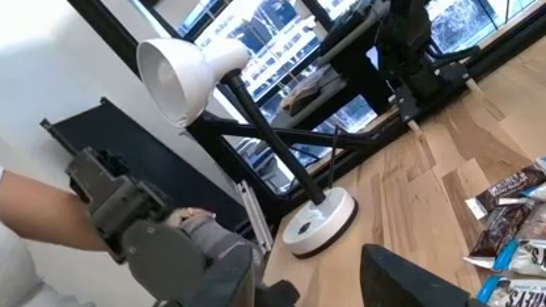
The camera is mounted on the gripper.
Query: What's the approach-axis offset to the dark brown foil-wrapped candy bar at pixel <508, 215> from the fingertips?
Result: 24.2 cm
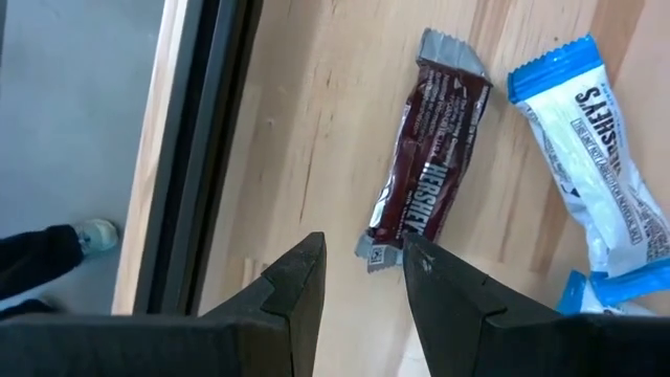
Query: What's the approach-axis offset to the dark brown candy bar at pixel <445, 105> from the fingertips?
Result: 2.7 cm
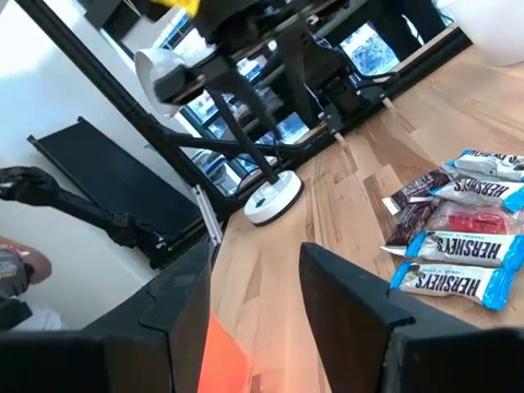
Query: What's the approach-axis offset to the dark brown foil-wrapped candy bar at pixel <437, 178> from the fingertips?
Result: 26.6 cm
